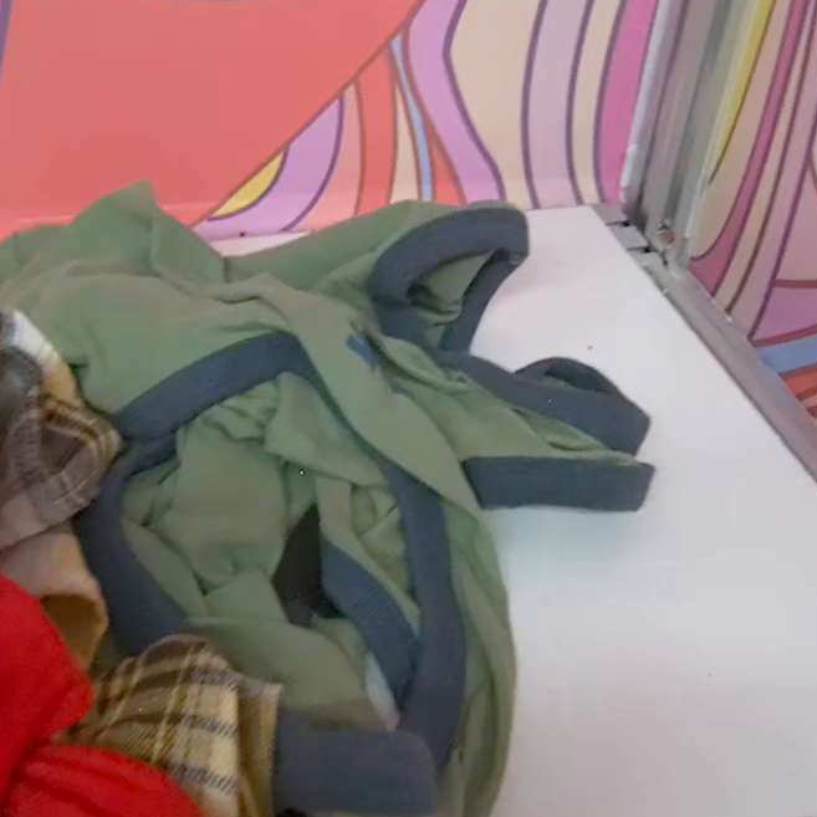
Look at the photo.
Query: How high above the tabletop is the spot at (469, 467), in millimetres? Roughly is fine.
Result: It's 24 millimetres up.
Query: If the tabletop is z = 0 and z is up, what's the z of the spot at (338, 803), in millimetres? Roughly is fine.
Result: Its height is 51 millimetres.
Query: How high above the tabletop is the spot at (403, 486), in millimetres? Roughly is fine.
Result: It's 23 millimetres up.
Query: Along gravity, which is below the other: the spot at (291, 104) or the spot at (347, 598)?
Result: The spot at (347, 598) is lower.
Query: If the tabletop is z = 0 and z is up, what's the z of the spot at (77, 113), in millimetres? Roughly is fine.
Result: It's 53 millimetres up.
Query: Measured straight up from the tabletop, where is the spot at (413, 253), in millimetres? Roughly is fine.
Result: It's 60 millimetres up.
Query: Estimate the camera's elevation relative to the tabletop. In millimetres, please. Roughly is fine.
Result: The camera is at 234 millimetres.
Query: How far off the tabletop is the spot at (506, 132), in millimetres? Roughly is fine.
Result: Its height is 29 millimetres.
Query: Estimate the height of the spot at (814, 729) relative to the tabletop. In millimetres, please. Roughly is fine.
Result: It's 0 millimetres up.
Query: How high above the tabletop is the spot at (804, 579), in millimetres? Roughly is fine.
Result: Its height is 0 millimetres.
